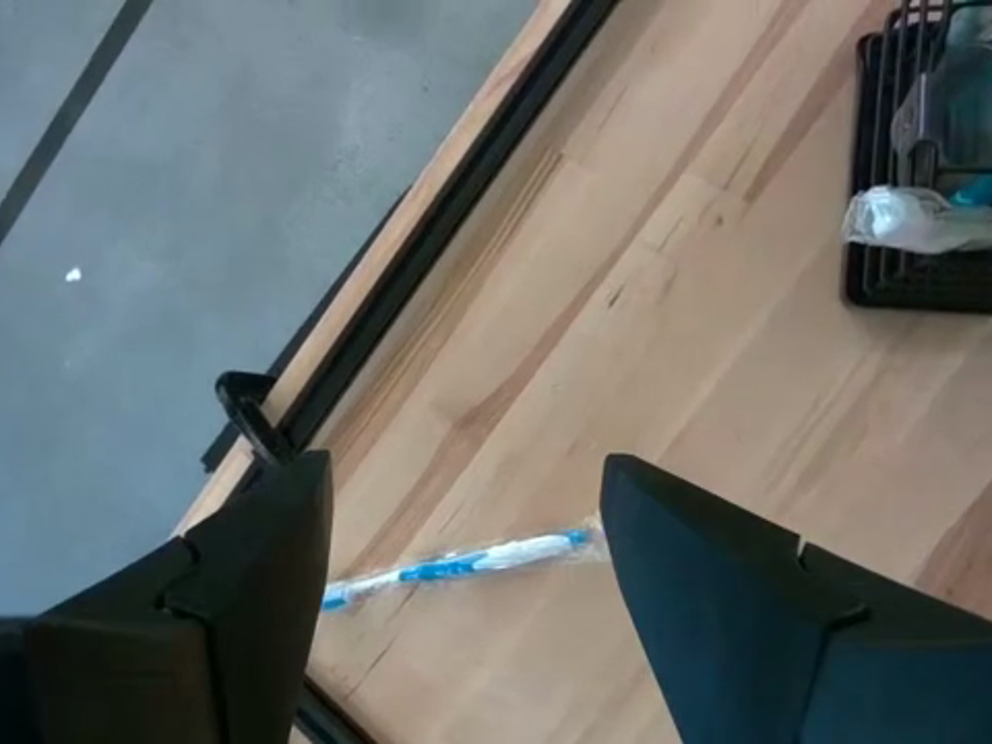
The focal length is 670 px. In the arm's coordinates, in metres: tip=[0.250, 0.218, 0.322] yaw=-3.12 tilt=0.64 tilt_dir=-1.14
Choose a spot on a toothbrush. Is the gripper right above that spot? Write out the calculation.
Toothbrush: at (515, 554)
Going straight down, the gripper lands at: (578, 523)
Error right in the picture ~ -0.037 m
Error up in the picture ~ -0.017 m
Picture right, in the arm's axes = (cos(yaw), sin(yaw)) = (cos(-3.12), sin(-3.12)) = (-1.000, -0.022)
Picture up, in the arm's axes = (-sin(yaw), cos(yaw)) = (0.022, -1.000)
Move = error right * picture right + error up * picture up = -0.037 * (-1.000, -0.022) + (-0.017) * (0.022, -1.000) = (0.037, 0.018) m
Goal = tip + move = (0.250, 0.218) + (0.037, 0.018) = (0.287, 0.236) m
Length of the move = sqrt(0.037**2 + 0.018**2) = 0.041 m
Lined up (within 0.02 m)? 0.041 >= 0.02, so no
